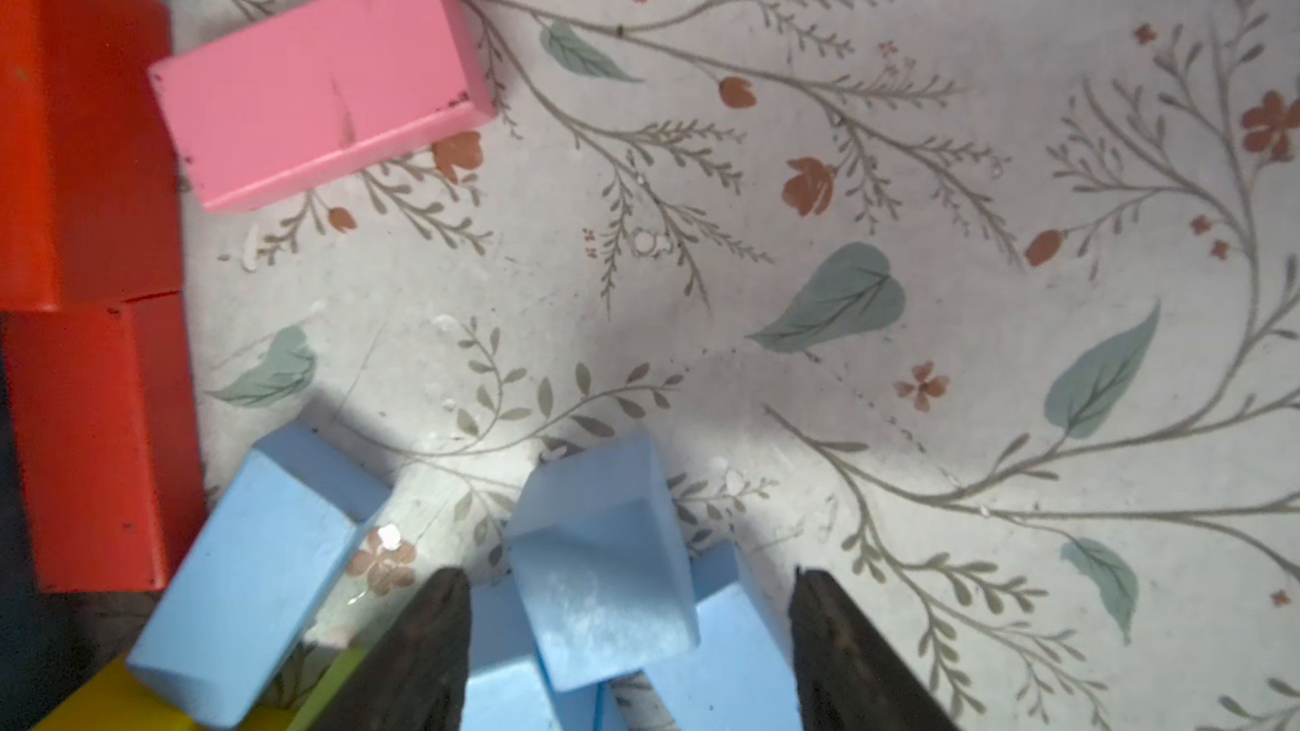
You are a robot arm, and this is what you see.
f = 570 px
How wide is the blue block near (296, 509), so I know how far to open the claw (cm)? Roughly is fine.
3 cm, roughly.
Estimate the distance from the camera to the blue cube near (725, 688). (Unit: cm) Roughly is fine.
12 cm, roughly.
